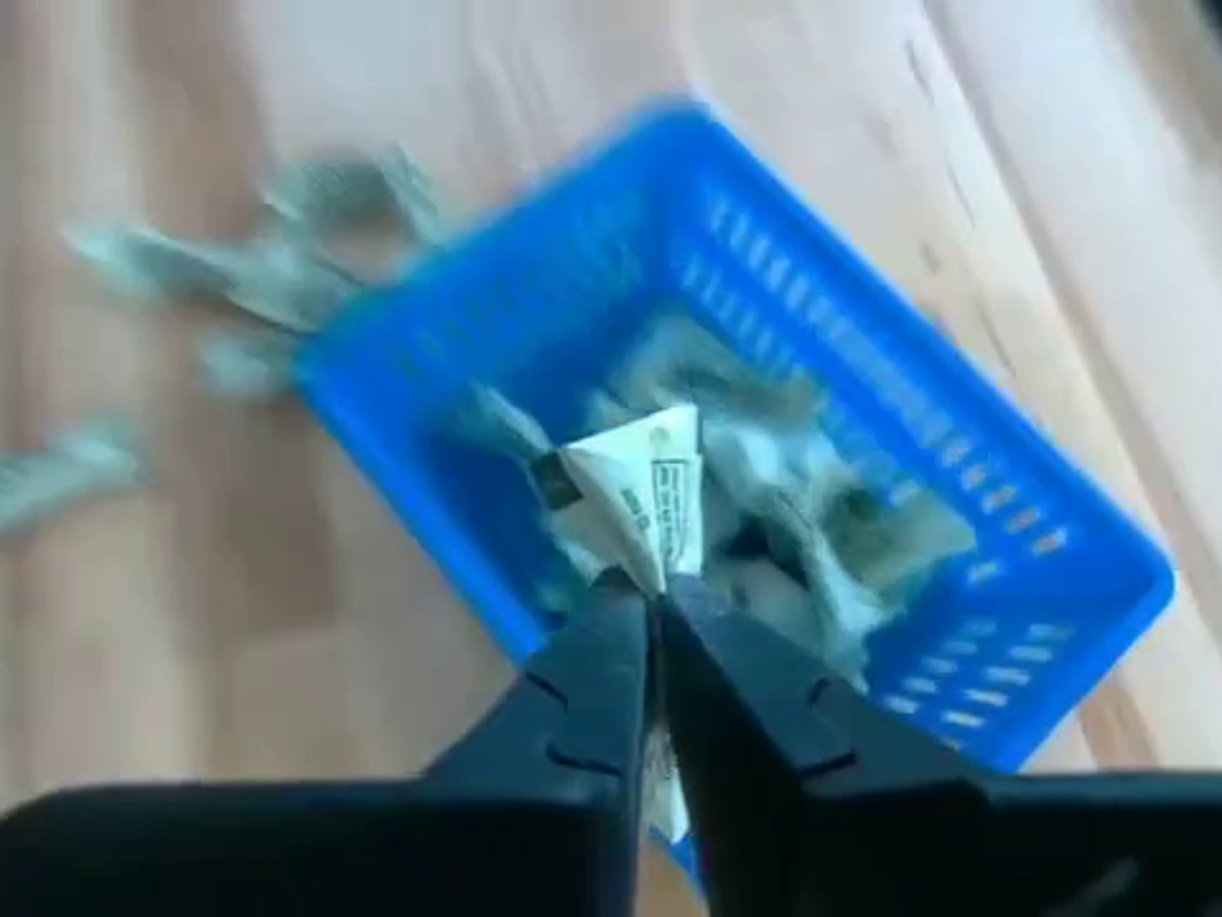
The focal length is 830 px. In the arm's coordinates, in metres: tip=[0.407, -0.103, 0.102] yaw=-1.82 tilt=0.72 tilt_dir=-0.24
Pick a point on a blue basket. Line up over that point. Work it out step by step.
Blue basket: pixel (665, 227)
Going straight down, the gripper lands at: (623, 683)
Error right in the image: about 0.011 m
Error up in the image: about 0.115 m
Image right, in the arm's axes = (cos(yaw), sin(yaw)) = (cos(-1.82), sin(-1.82)) = (-0.247, -0.969)
Image up, in the arm's axes = (-sin(yaw), cos(yaw)) = (0.969, -0.247)
Move = error right * image right + error up * image up = 0.011 * (-0.247, -0.969) + 0.115 * (0.969, -0.247) = (0.109, -0.039) m
New position = tip + move = (0.407, -0.103) + (0.109, -0.039) = (0.516, -0.142) m
Distance to move = sqrt(0.109^2 + (-0.039)^2) = 0.116 m
Lined up before the move (within 0.02 m)? 0.116 >= 0.02, so no
